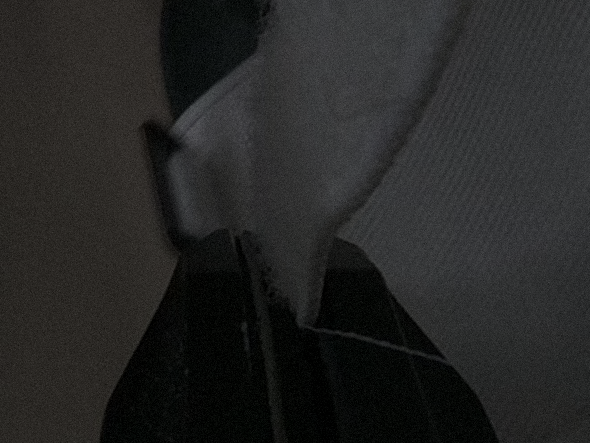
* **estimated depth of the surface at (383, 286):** 7.4cm.
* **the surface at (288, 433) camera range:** 6.2cm.
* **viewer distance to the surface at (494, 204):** 12.8cm.
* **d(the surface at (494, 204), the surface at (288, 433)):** 7.8cm.
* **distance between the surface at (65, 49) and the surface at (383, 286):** 18.1cm.
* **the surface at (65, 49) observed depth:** 22.0cm.
